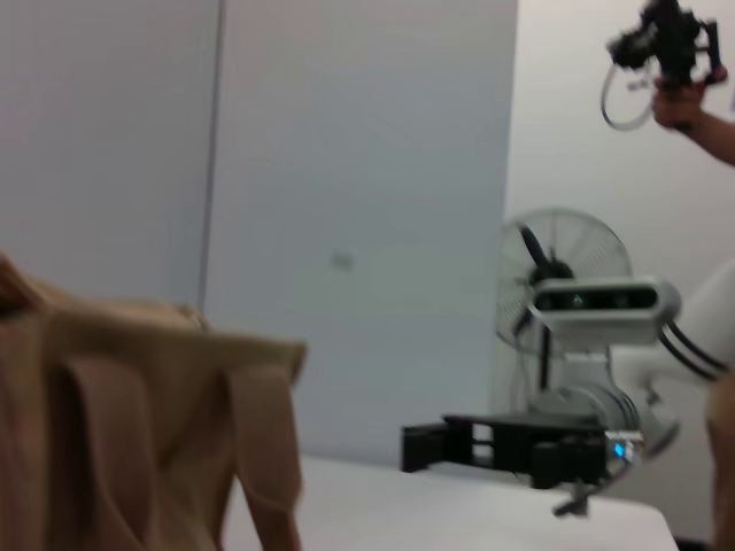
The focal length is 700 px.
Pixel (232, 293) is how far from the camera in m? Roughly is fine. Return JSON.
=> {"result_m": 0.98}
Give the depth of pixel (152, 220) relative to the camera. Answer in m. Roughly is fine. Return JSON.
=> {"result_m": 0.87}
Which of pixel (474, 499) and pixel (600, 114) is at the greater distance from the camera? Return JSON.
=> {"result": "pixel (600, 114)"}
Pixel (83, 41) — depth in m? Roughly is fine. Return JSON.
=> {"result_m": 0.76}
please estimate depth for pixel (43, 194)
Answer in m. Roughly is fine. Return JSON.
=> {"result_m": 0.72}
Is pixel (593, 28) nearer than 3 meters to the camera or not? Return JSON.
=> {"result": true}
